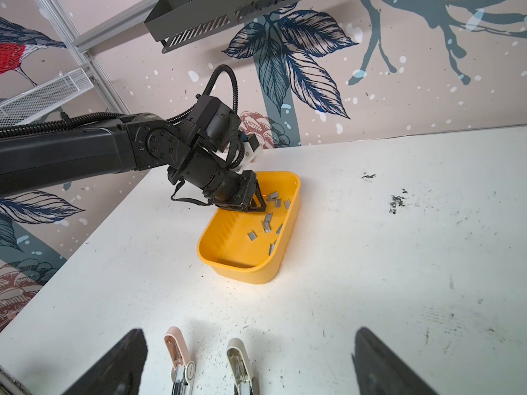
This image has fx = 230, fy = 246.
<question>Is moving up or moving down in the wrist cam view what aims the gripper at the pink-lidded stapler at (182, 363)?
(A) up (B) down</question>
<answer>(B)</answer>
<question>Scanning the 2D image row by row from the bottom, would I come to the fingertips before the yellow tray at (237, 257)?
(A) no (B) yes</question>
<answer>(B)</answer>
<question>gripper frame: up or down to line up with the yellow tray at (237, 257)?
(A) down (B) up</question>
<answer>(A)</answer>
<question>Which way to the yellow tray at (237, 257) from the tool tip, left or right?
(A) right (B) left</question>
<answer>(B)</answer>
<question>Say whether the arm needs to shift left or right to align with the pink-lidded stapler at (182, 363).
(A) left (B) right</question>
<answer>(A)</answer>
